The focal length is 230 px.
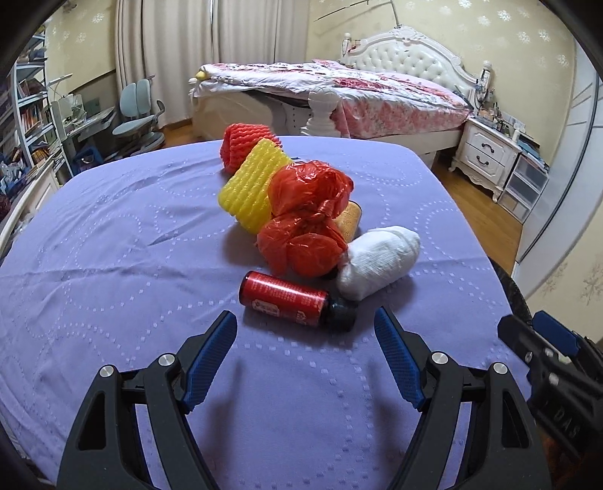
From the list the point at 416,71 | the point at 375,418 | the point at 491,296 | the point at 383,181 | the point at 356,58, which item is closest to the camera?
the point at 375,418

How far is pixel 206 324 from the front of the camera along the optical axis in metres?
0.14

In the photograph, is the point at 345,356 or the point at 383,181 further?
the point at 383,181

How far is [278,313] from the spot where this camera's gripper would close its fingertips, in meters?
0.01

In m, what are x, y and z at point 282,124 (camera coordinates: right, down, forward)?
(-0.084, -0.528, 0.838)

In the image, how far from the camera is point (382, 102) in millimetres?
750

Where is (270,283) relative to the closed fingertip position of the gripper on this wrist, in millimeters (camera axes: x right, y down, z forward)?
(-19, -17, 5)

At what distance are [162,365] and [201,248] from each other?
12.8cm

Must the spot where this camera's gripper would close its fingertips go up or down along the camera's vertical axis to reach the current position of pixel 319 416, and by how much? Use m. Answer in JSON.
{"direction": "down", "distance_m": 0.053}

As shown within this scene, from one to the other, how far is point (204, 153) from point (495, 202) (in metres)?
2.10

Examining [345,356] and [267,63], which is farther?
[267,63]

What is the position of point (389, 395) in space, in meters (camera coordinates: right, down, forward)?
(0.050, 0.082, 0.109)

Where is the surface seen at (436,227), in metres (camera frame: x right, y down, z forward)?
(0.134, -0.026, 0.204)

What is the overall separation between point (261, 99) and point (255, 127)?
2.545ft

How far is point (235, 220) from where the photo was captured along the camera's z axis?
204 millimetres

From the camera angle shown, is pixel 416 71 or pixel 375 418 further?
pixel 416 71

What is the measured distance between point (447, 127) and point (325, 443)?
1.79m

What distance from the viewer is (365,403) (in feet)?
0.35

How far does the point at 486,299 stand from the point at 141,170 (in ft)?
1.54

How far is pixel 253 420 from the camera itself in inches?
3.91

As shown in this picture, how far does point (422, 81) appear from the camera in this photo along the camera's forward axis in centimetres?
137.1

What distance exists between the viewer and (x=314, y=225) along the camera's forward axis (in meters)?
0.13

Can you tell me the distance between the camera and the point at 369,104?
2.371 feet

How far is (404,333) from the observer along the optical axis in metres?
0.09

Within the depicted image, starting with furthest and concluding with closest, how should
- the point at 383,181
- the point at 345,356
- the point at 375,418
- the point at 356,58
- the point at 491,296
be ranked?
the point at 356,58 > the point at 383,181 > the point at 491,296 > the point at 345,356 > the point at 375,418

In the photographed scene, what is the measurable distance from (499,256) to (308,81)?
1361mm

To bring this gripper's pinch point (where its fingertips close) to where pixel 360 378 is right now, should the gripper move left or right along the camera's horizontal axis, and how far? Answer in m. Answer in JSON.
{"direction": "right", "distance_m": 0.033}
